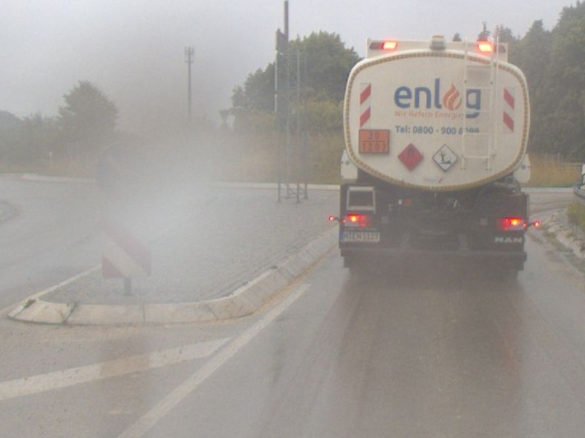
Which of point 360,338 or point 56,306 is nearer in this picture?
point 56,306

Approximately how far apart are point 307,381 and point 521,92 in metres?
4.42

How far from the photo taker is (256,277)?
14010 mm

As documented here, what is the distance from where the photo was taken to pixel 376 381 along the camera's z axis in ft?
54.9

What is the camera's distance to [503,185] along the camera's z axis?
54.6ft

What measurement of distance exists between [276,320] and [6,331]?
2.71 meters

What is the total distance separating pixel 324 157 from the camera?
1692cm

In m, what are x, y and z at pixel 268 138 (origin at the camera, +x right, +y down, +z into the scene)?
(-0.25, -0.80, 13.96)

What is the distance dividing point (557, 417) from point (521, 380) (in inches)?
25.3

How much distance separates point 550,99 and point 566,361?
10.3 ft

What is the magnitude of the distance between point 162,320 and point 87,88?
2391 millimetres

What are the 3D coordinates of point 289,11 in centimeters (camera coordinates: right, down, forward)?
(-4, -250, 1679)

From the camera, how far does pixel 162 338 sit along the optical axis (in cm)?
1388

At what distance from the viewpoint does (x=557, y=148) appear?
16644mm

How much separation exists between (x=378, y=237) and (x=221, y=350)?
3528 mm

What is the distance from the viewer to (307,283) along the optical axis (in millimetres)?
16858

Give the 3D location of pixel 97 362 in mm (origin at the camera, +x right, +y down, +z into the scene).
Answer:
(-1978, 1399, 13835)

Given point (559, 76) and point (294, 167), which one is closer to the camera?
point (294, 167)

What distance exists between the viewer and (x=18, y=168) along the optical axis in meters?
13.8

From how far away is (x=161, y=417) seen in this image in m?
13.8
